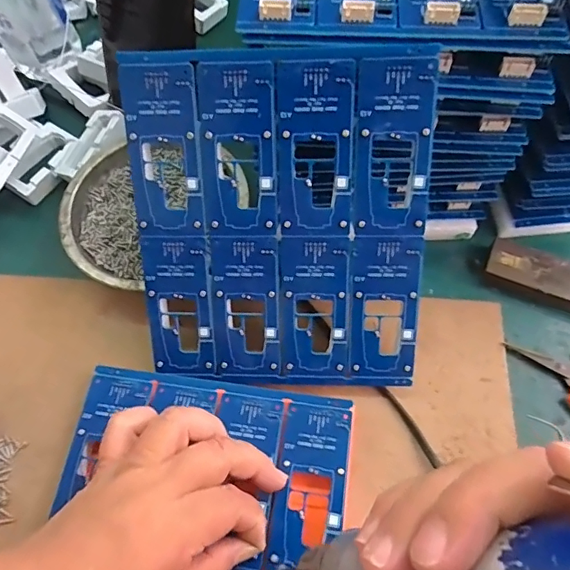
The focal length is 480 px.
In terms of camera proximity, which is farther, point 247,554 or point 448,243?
point 448,243

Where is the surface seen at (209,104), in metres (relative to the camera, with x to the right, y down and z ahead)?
(-0.039, -0.093, 0.250)

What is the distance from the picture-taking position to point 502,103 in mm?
264

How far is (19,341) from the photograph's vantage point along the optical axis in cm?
32.5

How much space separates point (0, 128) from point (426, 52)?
334 millimetres

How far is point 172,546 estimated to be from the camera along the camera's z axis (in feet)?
0.685

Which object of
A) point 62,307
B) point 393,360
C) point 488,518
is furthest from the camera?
point 62,307

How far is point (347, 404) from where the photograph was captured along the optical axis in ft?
0.951

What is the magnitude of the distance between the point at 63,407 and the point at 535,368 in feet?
1.012

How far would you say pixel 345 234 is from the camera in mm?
269

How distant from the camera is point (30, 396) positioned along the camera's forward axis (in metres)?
0.315

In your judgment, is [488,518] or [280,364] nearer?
[488,518]

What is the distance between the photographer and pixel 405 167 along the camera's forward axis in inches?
10.07

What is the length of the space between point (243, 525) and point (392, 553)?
4.57 inches

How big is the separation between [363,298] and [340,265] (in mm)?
24

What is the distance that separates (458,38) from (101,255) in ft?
0.818

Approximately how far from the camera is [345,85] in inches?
9.53

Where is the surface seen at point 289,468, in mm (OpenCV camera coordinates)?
(2, 104, 275)

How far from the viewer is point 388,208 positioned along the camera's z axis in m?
0.263

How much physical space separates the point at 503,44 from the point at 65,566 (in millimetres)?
314

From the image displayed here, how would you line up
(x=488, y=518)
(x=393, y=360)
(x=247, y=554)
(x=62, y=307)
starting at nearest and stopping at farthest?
(x=488, y=518), (x=247, y=554), (x=393, y=360), (x=62, y=307)

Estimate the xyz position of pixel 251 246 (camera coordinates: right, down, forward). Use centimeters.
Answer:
(-1.9, -2.2, 27.5)

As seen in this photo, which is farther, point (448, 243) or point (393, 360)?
point (448, 243)
